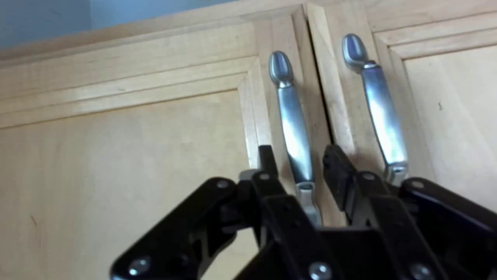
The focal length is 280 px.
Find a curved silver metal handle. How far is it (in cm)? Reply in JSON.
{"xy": [280, 66], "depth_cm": 18.9}
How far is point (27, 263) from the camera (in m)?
0.203
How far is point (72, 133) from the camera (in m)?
0.214
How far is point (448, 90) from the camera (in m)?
0.186
